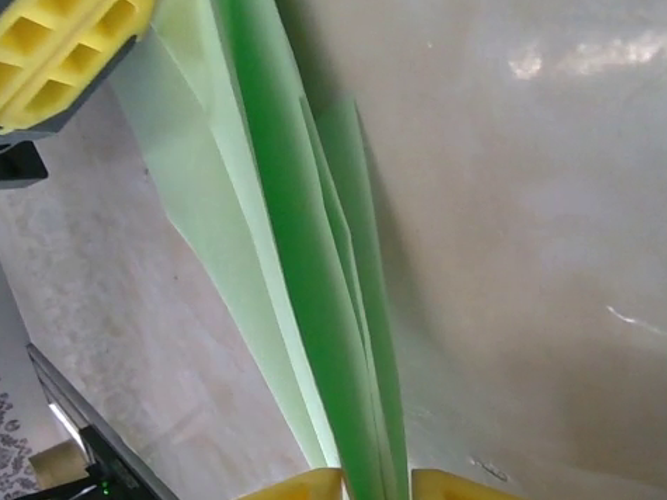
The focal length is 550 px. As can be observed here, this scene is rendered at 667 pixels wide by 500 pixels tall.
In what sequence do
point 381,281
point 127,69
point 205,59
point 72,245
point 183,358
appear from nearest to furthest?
point 381,281
point 205,59
point 127,69
point 183,358
point 72,245

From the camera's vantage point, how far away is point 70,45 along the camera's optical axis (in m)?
0.123

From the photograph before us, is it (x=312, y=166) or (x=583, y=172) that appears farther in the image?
(x=312, y=166)

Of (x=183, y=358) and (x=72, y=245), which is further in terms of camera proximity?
(x=72, y=245)

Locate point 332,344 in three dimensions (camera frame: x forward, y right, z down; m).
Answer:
(0.106, 0.000, 0.018)

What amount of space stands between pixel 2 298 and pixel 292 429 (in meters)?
0.567

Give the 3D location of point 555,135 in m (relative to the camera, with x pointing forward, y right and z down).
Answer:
(0.068, 0.028, -0.014)

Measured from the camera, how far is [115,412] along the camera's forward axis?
0.355 meters

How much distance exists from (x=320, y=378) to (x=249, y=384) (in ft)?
0.229

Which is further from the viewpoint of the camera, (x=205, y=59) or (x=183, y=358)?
(x=183, y=358)

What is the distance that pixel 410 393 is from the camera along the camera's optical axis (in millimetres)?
108

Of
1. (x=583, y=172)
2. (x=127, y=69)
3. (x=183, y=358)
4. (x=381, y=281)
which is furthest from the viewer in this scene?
(x=183, y=358)

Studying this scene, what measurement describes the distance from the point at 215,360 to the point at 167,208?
2.06 inches

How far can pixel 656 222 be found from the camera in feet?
0.202

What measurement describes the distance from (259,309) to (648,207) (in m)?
0.103

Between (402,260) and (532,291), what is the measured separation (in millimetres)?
26

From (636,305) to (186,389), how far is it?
0.192 metres

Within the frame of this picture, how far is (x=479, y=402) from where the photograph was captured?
93mm

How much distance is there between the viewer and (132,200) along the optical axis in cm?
19.9

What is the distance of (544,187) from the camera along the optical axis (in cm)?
7.2

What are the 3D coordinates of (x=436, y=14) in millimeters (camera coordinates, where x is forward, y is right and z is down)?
(77, 14, -32)

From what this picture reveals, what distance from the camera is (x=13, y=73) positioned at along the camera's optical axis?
11.6 cm

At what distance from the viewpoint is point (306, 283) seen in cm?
10.8
